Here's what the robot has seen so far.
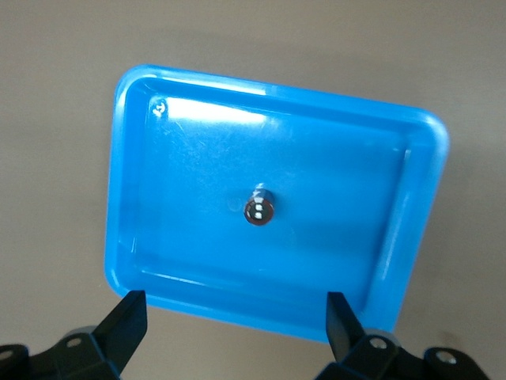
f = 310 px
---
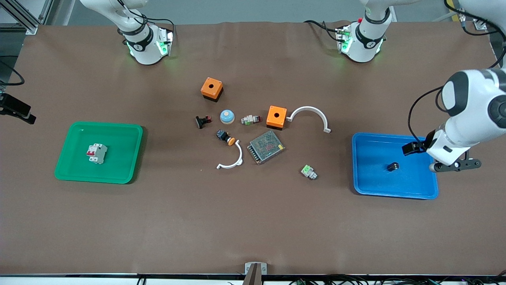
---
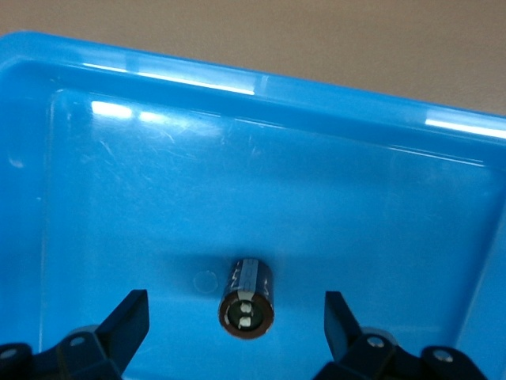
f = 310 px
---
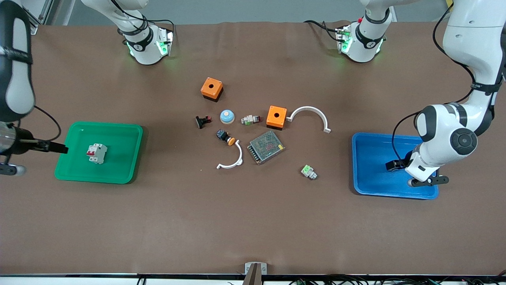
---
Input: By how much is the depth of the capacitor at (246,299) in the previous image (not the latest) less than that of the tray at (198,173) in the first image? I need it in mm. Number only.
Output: 186
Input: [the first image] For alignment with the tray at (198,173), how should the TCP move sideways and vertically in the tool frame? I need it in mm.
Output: 54 left / 68 up
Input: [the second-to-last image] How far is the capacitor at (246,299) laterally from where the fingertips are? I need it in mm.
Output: 5 right
